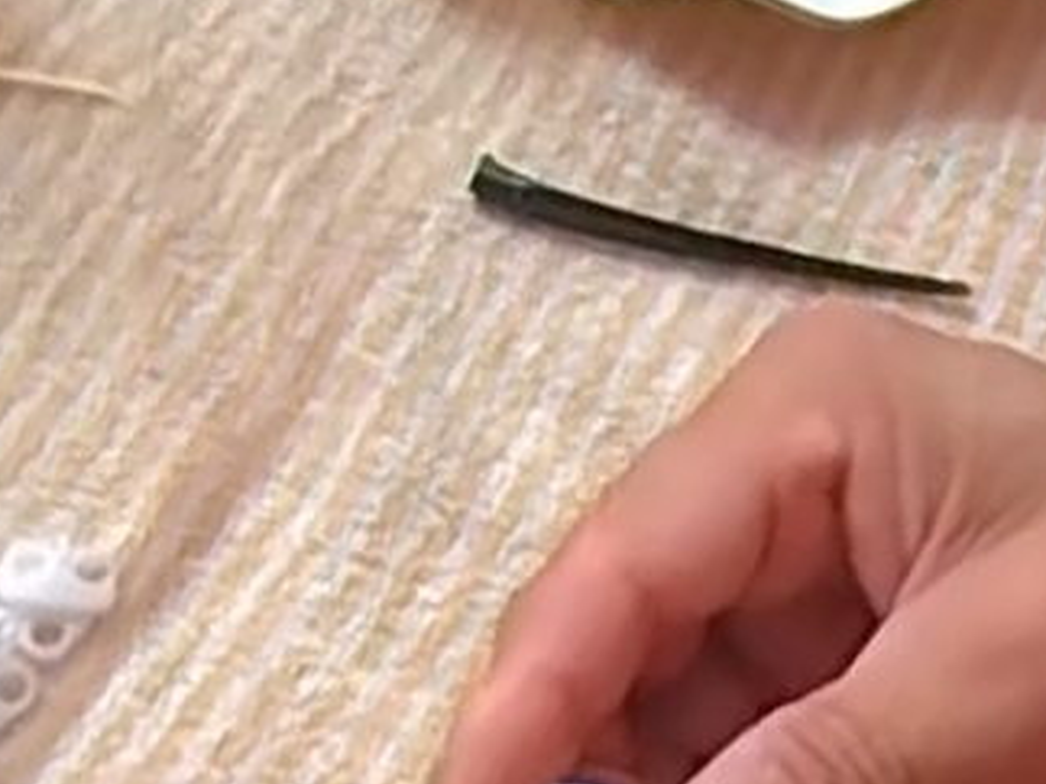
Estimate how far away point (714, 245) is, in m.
0.39
